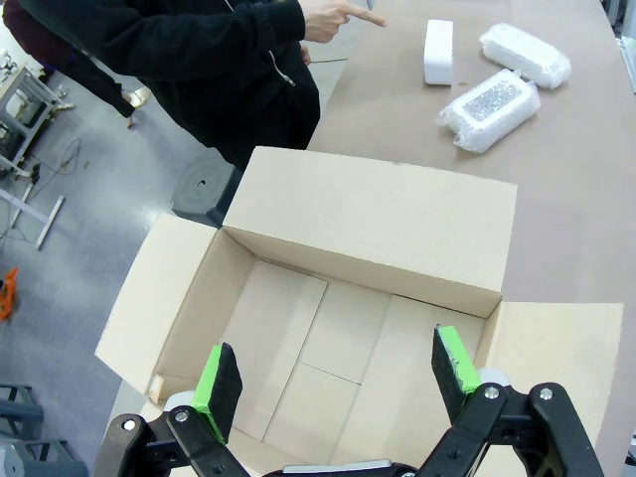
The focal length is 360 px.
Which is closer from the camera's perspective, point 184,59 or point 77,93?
point 184,59

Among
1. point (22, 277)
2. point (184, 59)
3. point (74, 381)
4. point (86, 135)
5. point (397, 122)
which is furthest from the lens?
point (86, 135)

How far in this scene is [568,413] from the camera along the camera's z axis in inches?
2.84

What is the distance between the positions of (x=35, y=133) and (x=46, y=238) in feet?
6.589

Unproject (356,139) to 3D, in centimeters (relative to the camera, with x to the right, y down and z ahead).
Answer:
(6.5, -17.1, 58.2)

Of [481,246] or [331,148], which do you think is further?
[331,148]

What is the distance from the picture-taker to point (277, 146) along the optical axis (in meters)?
0.853

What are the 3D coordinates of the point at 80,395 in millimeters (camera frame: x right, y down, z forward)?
(-1389, 897, 1651)

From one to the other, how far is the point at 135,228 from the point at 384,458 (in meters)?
2.044

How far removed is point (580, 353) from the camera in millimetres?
236

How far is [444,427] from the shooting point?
0.371 m

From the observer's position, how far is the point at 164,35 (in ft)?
1.461

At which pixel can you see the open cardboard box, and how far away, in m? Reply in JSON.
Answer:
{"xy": [299, 339], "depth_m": 0.474}

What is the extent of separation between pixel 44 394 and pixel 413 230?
2582 millimetres

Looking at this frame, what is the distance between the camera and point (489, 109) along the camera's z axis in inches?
18.40

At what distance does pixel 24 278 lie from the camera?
2293mm

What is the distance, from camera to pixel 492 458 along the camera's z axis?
0.796 feet

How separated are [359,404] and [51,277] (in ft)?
8.784
